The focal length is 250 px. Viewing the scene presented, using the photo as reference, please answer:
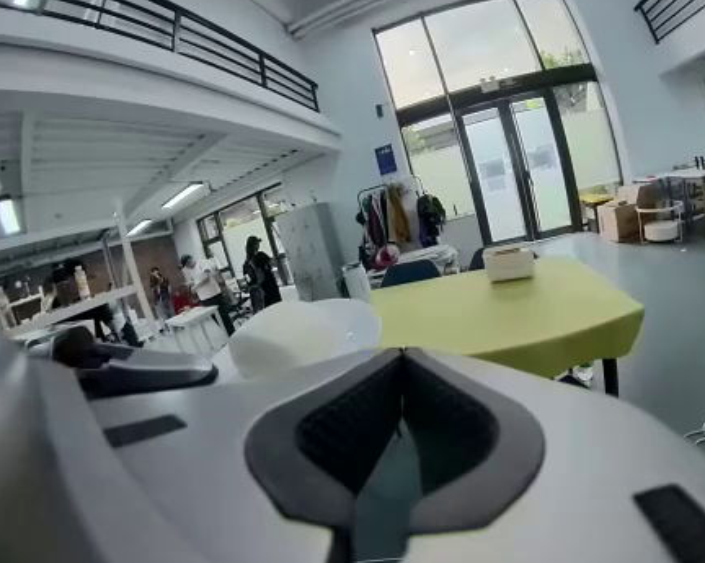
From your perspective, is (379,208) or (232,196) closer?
(379,208)

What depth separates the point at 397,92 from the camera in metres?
3.356

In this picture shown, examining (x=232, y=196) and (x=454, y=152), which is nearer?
(x=454, y=152)

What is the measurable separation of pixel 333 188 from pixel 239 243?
9.790ft

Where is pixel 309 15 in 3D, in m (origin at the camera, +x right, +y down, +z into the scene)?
(-1.018, -4.322, 2.753)

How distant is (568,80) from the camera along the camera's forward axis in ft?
6.770

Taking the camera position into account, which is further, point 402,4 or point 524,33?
point 402,4

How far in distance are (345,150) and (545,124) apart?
340.3 cm

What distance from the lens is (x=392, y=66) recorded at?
126.67 inches

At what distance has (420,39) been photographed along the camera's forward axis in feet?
9.353

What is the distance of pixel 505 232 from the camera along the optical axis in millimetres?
3439

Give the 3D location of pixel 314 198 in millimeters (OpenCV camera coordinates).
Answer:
(-697, -1412, 4148)

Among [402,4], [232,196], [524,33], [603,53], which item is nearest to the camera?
[603,53]

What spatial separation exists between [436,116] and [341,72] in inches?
74.07

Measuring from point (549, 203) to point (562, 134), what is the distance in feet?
3.788

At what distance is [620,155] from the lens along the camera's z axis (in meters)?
2.047

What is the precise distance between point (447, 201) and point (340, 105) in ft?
8.290

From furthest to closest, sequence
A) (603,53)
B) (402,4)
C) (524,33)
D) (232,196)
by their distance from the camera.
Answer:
(232,196) > (402,4) > (524,33) > (603,53)

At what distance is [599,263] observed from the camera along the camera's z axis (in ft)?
6.131

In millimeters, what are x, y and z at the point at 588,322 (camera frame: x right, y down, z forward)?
(623, 145, 489)

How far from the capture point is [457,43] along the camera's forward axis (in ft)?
8.612

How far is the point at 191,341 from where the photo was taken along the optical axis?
408.5 cm

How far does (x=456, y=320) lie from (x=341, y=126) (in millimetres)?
4068
